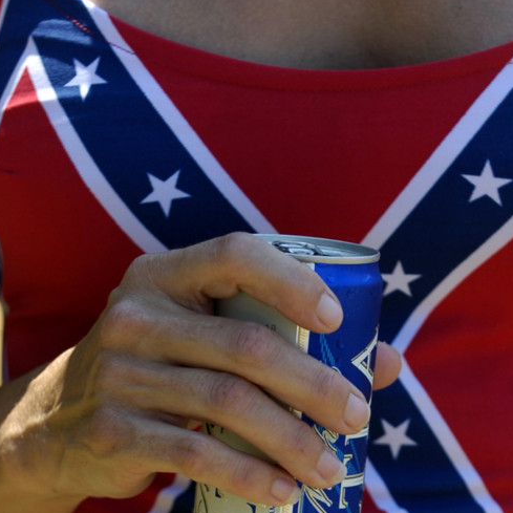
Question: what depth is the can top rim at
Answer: 75.3 centimetres

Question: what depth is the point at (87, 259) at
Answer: 84.7 centimetres

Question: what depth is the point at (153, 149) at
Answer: 83.1 centimetres

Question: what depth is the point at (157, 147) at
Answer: 83.0 centimetres

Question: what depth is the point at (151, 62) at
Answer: 83.2 centimetres

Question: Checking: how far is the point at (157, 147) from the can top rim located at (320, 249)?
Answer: 11.2 centimetres

